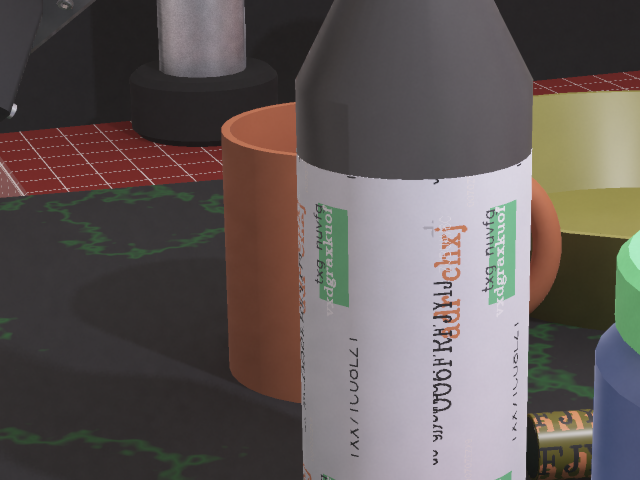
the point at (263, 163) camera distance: 59.2 cm.
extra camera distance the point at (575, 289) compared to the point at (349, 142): 20.4 cm.
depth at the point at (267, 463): 56.6 cm.
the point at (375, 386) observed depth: 47.7 cm.
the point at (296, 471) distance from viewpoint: 56.0 cm.
